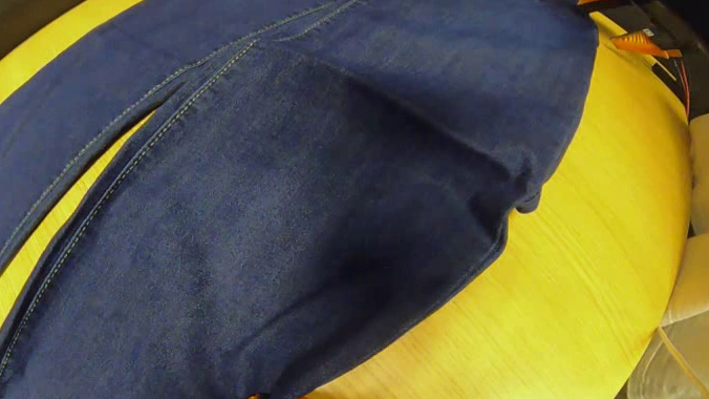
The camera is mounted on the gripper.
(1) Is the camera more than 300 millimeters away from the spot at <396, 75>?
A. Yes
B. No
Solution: B
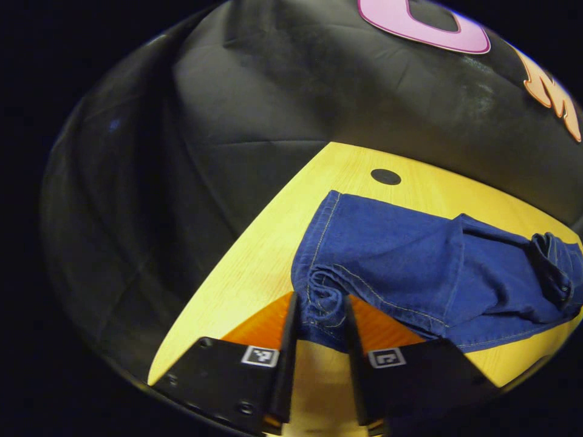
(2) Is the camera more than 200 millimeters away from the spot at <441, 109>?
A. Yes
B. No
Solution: A
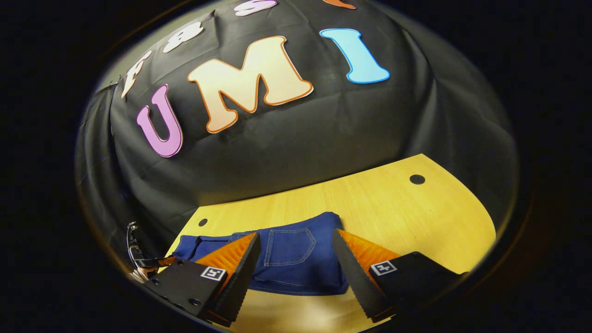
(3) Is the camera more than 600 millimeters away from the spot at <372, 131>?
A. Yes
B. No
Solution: B
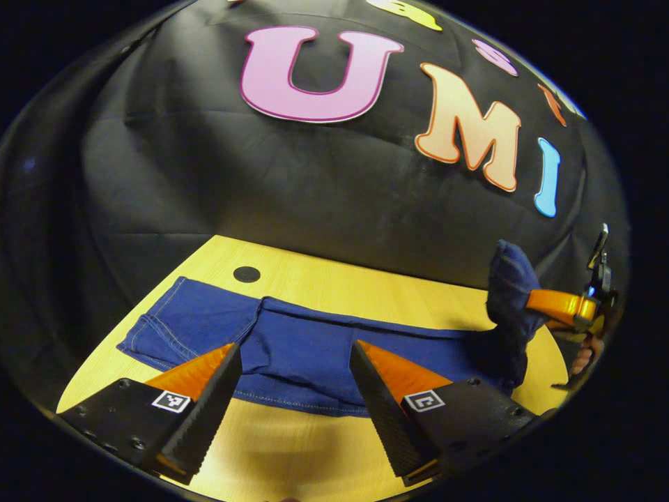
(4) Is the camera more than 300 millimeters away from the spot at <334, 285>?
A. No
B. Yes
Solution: B
